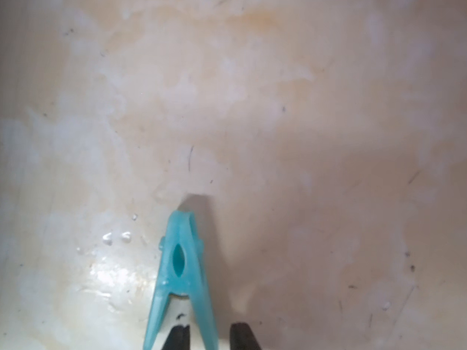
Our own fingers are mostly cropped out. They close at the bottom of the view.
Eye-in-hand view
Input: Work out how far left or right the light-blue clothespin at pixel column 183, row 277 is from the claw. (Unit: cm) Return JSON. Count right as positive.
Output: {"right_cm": -1.3}
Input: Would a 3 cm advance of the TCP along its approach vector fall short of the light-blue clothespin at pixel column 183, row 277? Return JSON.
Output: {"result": false}
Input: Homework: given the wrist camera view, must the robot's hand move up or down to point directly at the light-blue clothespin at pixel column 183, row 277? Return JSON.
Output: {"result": "up"}
